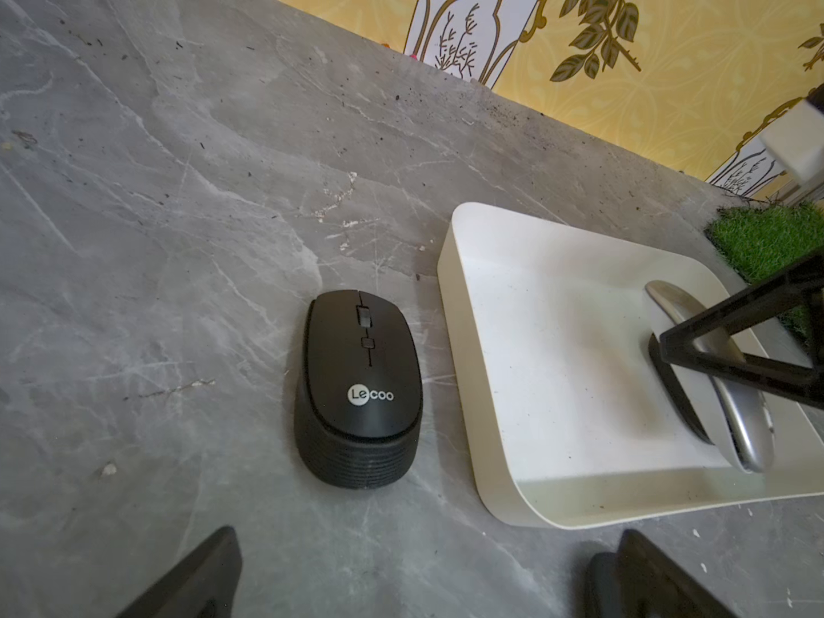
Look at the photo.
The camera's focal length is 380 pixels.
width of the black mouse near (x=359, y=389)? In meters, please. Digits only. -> 0.057
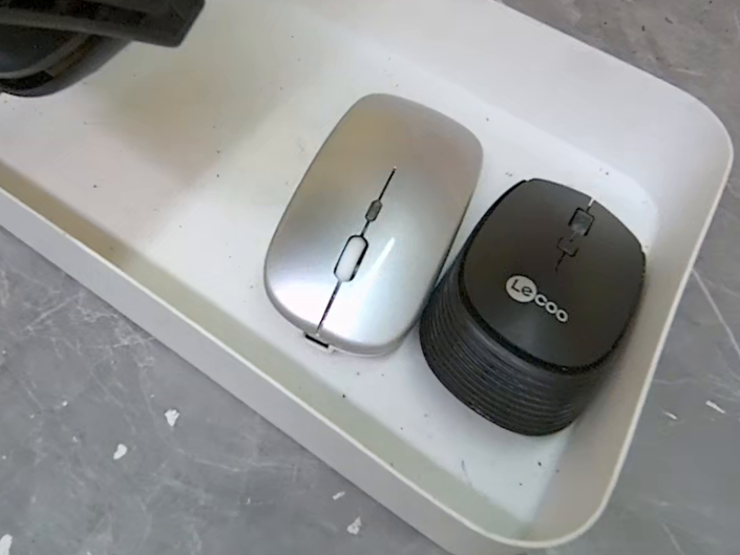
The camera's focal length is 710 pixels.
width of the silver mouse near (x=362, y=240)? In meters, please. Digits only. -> 0.056
